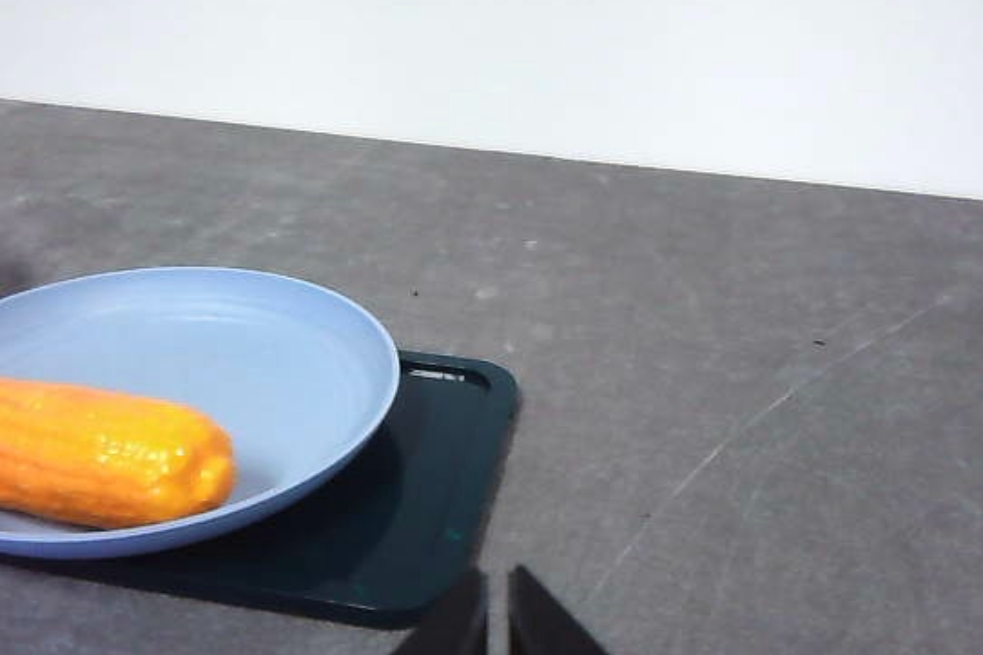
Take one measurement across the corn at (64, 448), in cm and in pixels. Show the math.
Actual size ≈ 4.6 cm
Edge pixels: (53, 518), (75, 385)
Size in pixels = √((75 - 53)² + (518 - 385)²) = 135 px
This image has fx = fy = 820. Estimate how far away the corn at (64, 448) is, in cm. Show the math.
Depth = focal length · actual size / size in pixels = 820 · 4.6 / 135 = 27.9 cm
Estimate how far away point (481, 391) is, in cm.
39.1
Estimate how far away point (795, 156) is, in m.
0.69
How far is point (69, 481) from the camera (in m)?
0.27
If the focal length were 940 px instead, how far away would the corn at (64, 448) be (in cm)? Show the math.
Depth = focal length · actual size / size in pixels = 940 · 4.6 / 135 = 32.0 cm
